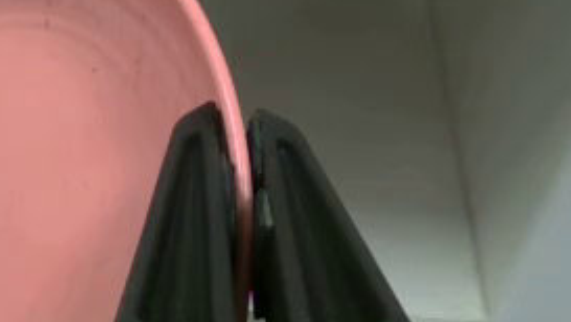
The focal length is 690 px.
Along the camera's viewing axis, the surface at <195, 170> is 9.8 centimetres out.
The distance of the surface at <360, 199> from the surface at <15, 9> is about 33.4 centimetres.
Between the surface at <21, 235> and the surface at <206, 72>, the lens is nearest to the surface at <206, 72>.
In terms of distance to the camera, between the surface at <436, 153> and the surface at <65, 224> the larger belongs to the surface at <436, 153>.
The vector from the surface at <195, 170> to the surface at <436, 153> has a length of 41.3 centimetres.
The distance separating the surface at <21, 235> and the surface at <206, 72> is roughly 6.4 centimetres.
